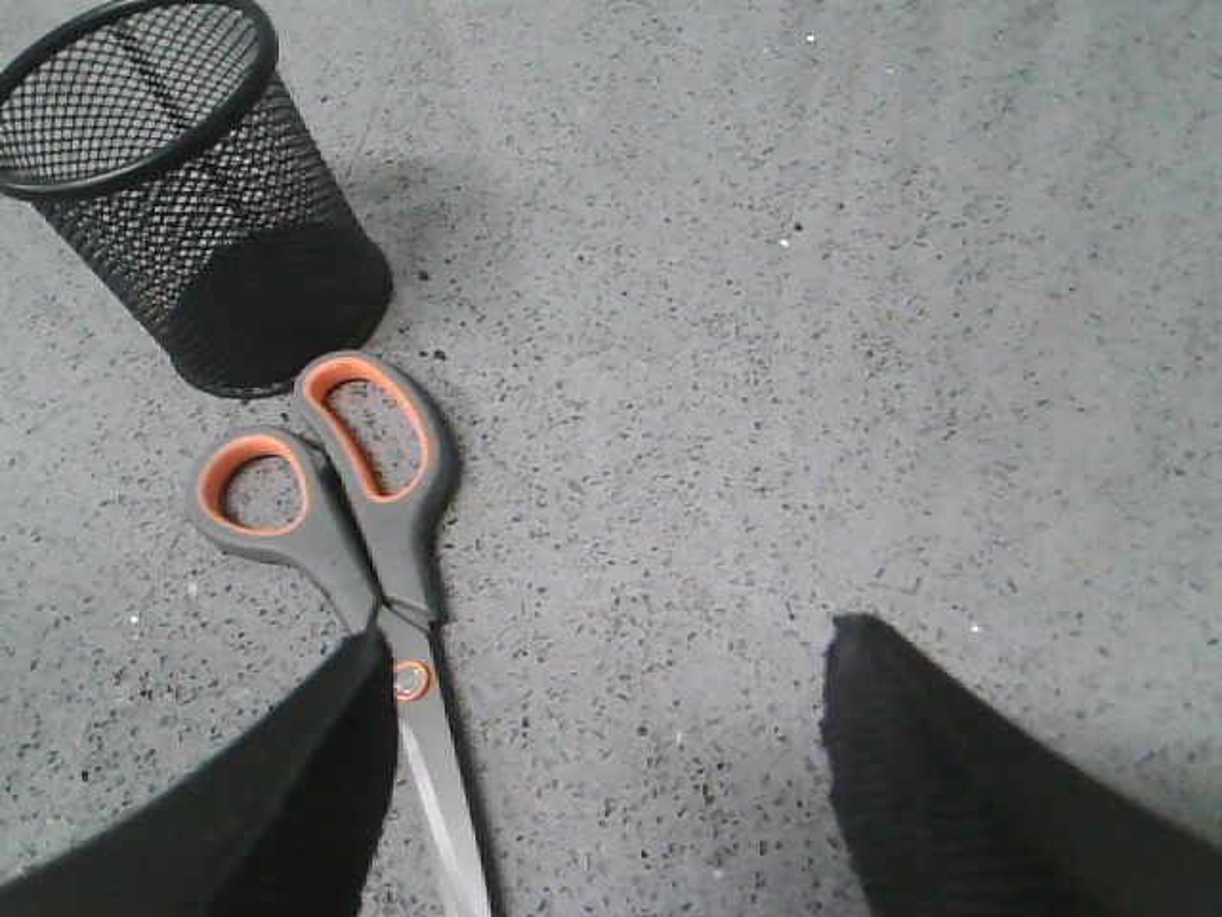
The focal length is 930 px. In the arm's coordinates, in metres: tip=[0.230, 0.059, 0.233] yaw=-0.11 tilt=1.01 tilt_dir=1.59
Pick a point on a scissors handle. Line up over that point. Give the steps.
Scissors handle: at (396, 520)
Where the gripper would land: (736, 887)
Error right in the picture: about -0.088 m
Error up in the picture: about 0.100 m
Picture right, in the arm's axes = (cos(yaw), sin(yaw)) = (cos(-0.11), sin(-0.11)) = (0.994, -0.110)
Picture up, in the arm's axes = (-sin(yaw), cos(yaw)) = (0.110, 0.994)
Move = error right * picture right + error up * picture up = -0.088 * (0.994, -0.110) + 0.100 * (0.110, 0.994) = (-0.076, 0.109) m
Goal = tip + move = (0.230, 0.059) + (-0.076, 0.109) = (0.154, 0.168) m
Length of the move = sqrt((-0.076)^2 + 0.109^2) = 0.133 m
Lined up before moving (within 0.02 m)? 0.133 >= 0.02, so no
